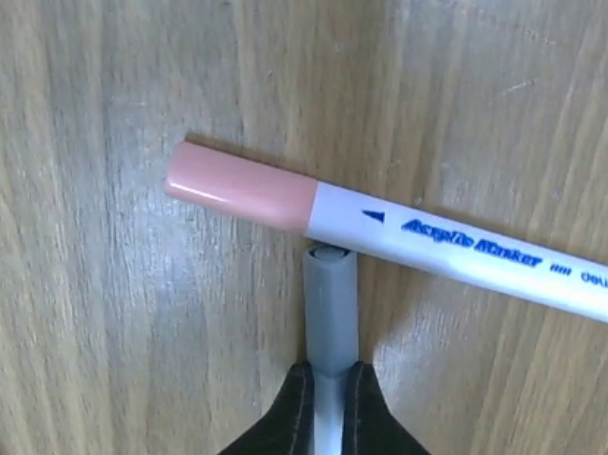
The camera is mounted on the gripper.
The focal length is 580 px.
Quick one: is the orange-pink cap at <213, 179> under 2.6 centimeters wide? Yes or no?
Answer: Yes.
